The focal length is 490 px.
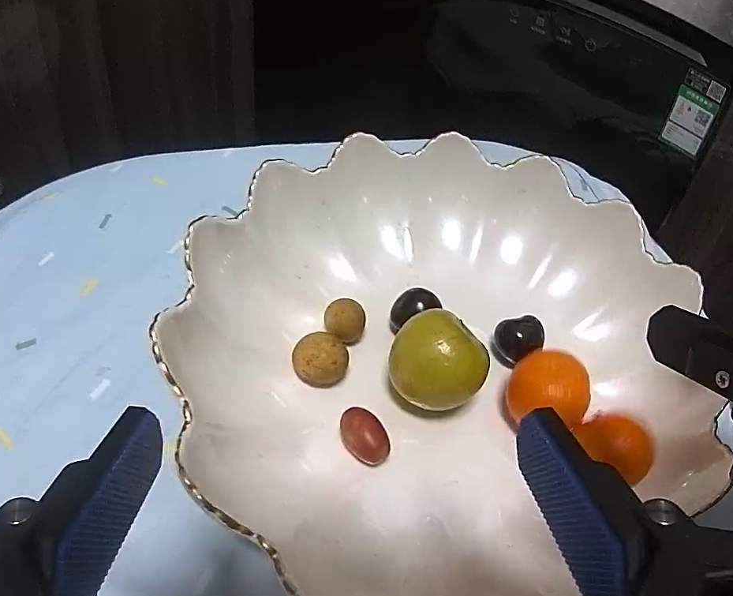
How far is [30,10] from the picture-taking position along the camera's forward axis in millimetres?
349

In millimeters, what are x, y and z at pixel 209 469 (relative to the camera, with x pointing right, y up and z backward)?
(-55, -61, -158)

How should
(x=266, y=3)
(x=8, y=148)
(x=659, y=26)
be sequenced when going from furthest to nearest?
1. (x=266, y=3)
2. (x=8, y=148)
3. (x=659, y=26)

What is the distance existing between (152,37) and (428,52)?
1.146 ft

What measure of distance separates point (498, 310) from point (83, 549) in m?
0.264

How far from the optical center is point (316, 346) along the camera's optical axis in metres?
0.235

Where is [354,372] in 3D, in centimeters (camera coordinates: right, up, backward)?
(-0.6, -3.9, -25.2)

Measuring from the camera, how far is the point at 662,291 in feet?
0.815

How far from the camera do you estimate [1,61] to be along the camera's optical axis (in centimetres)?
35.5

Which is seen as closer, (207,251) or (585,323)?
(207,251)

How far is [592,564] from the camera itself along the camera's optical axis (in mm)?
69

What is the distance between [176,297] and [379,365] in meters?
0.129

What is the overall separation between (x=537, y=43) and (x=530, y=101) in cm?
6.7

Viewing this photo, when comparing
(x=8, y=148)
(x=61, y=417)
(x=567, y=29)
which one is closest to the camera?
(x=61, y=417)

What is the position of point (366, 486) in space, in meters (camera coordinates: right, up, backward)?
(0.001, -0.087, -0.212)

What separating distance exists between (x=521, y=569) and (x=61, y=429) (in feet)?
0.766

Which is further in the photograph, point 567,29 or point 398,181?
point 567,29

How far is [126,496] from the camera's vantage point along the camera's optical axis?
3.20 inches

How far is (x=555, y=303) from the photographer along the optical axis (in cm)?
28.8

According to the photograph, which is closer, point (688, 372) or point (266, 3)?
point (688, 372)

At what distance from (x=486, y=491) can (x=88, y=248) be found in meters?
0.290

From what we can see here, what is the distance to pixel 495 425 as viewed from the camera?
23.9 centimetres

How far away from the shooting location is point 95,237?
11.81 inches
